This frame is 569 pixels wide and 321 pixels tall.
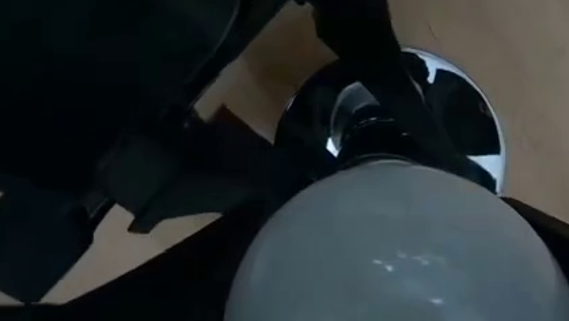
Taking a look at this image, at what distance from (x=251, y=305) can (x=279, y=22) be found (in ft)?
0.482

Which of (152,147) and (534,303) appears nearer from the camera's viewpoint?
(534,303)

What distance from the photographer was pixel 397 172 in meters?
0.071

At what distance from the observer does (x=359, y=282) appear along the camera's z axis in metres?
0.061

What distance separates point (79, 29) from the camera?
2.29 inches

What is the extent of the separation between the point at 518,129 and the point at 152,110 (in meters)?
0.166

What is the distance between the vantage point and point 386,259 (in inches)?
2.41

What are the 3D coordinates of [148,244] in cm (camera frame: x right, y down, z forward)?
(-6.6, 4.1, 23.0)

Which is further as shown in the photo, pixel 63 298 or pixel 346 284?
pixel 63 298

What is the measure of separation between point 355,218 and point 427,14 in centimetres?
14.1

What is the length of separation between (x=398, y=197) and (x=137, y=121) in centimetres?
4.1

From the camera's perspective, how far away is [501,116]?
18.0 cm

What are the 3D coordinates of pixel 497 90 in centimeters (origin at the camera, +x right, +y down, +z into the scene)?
(9.2, -3.0, 17.8)

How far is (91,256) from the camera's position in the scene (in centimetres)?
23.7

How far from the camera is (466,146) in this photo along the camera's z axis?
0.552ft

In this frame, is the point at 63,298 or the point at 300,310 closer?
the point at 300,310

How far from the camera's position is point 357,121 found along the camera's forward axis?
0.167 m
